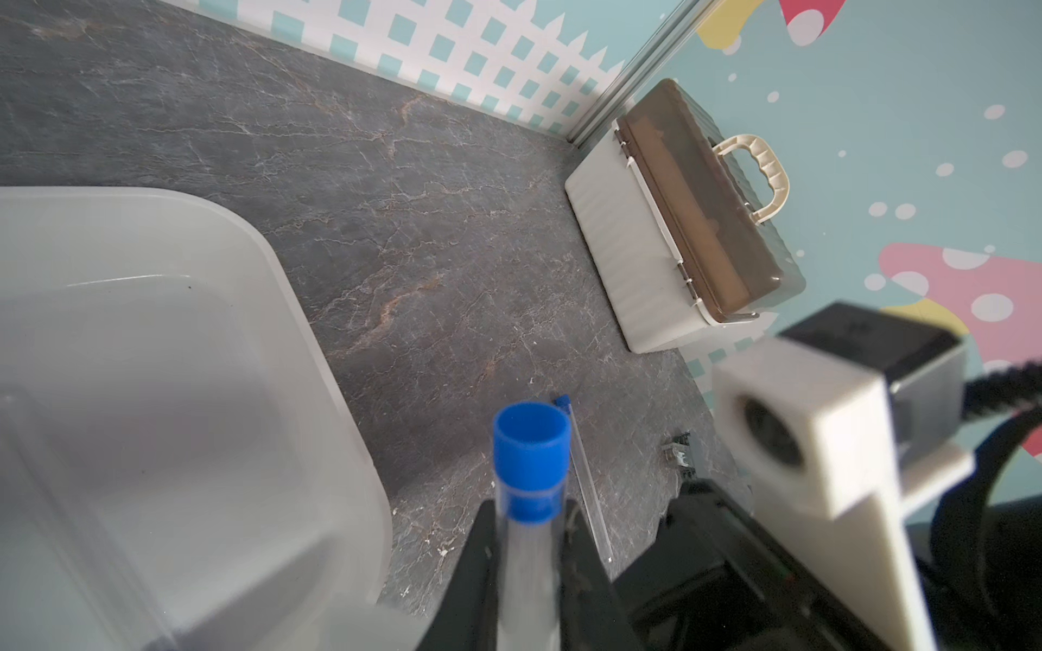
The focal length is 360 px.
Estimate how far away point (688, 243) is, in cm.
47.7
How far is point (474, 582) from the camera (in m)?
0.067
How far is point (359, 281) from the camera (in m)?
0.319
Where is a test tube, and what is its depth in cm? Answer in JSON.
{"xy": [533, 426], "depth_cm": 6.9}
